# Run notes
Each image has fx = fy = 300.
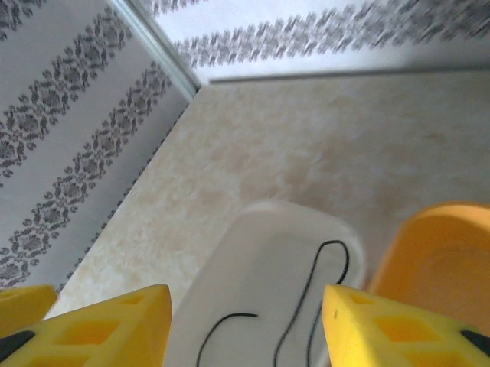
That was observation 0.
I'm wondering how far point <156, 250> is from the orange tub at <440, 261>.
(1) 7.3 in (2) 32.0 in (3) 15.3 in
3
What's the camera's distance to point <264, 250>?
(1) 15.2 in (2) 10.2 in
1
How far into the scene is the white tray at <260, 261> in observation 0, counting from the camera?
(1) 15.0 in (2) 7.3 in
1
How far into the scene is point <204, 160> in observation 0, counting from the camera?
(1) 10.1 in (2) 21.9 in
2
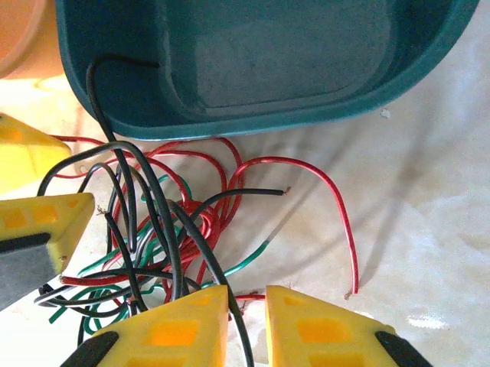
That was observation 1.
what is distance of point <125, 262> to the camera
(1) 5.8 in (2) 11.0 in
1
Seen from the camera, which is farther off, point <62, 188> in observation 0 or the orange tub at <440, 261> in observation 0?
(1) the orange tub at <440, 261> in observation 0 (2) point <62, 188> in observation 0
2
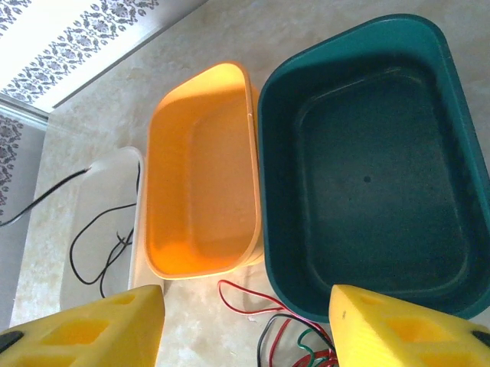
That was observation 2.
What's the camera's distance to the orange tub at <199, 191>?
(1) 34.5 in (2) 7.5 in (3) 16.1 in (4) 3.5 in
3
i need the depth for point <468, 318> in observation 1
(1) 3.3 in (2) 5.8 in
2
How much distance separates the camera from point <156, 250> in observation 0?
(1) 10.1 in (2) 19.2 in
2
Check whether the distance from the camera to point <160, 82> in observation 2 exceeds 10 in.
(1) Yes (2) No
1
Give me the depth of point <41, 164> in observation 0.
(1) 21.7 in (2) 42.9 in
1
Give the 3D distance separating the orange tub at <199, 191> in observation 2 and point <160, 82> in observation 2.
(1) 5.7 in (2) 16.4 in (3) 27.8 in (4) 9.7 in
4
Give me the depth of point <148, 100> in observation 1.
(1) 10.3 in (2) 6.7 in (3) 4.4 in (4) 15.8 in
2
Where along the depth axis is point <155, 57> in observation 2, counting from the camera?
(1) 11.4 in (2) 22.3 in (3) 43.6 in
2
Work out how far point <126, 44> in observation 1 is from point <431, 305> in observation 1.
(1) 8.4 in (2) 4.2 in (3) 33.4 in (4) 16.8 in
1
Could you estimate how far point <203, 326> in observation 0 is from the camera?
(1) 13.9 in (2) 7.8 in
1
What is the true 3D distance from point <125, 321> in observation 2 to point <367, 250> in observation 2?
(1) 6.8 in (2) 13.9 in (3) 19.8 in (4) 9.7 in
4
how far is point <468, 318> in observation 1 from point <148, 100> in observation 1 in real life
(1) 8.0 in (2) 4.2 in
1
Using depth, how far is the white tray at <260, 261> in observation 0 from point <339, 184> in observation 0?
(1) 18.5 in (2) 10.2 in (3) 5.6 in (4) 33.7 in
3
